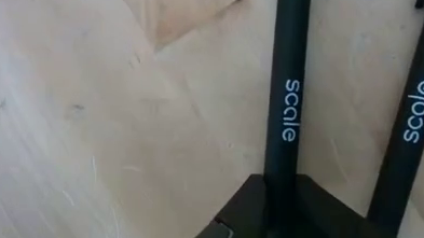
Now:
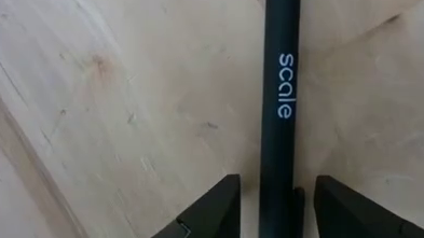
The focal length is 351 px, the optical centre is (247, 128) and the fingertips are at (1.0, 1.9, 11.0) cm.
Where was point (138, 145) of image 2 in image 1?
[10, 129]
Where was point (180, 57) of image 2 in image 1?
[49, 43]
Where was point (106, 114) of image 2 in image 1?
out of view
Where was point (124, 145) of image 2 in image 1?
out of view
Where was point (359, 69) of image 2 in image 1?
[213, 48]
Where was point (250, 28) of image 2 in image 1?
[111, 12]
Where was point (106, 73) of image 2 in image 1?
out of view
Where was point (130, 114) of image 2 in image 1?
[2, 99]
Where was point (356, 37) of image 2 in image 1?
[207, 16]
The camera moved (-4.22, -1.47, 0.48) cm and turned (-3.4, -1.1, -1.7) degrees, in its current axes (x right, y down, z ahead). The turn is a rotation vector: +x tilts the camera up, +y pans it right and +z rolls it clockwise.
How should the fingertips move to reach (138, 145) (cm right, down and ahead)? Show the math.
Match in image 1: (10, 129)
Lens distortion: small
Without the rotation = (10, 129) rotated by (3.4, 1.1, 1.7) degrees = (20, 101)
Disparity in x = 20 - 138 = -118 px
Pixels from centre = 20 - 247 = -227 px
Depth = (focal length * move right - pixels from centre * move ahead) / disparity = (351 * (-4.22) - (-227) * 0.48) / (-118) = (-1481.22 - (-108.96)) / (-118) = -1372.26 / (-118) = 11.6 cm
Right of the camera = (x - centre x) * depth / focal length = (138 - 247) * 11.6 / 351 = -3.6 cm
Down from the camera = (y - centre y) * depth / focal length = (145 - 128) * 11.6 / 351 = 0.6 cm
Offset = (right, down, depth) - fingertips = (-3.6, 0.6, 11.6) - (1.0, 1.9, 11.0) = (-4.6, -1.3, 0.6) cm
Between the fingers? maybe
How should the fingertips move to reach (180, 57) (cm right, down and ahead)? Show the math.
Match in image 1: (49, 43)
Lens distortion: small
Without the rotation = (49, 43) rotated by (3.4, 1.1, 1.7) degrees = (57, 16)
Disparity in x = 57 - 180 = -123 px
Pixels from centre = 57 - 247 = -190 px
Depth = (focal length * move right - pixels from centre * move ahead) / disparity = (351 * (-4.22) - (-190) * 0.48) / (-123) = (-1481.22 - (-91.2)) / (-123) = -1390.02 / (-123) = 11.3 cm
Right of the camera = (x - centre x) * depth / focal length = (180 - 247) * 11.3 / 351 = -2.2 cm
Down from the camera = (y - centre y) * depth / focal length = (57 - 128) * 11.3 / 351 = -2.3 cm
Offset = (right, down, depth) - fingertips = (-2.2, -2.3, 11.3) - (1.0, 1.9, 11.0) = (-3.2, -4.2, 0.3) cm
Between the fingers? no
